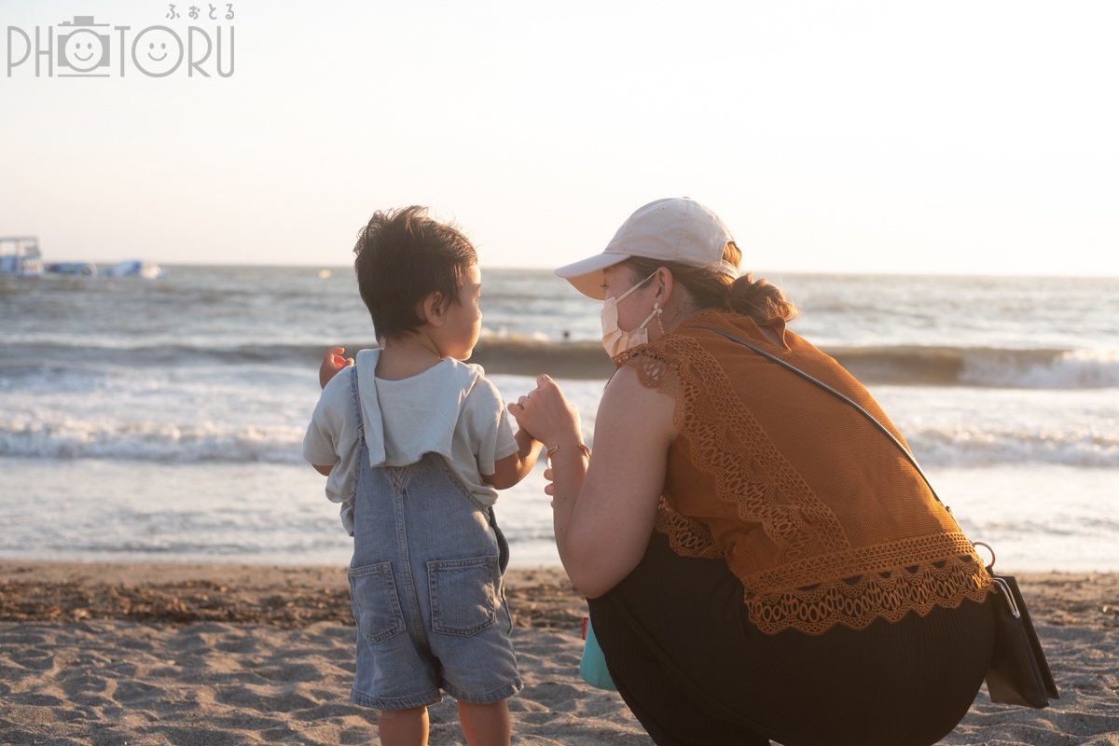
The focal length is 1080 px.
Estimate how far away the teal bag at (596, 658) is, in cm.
267.6
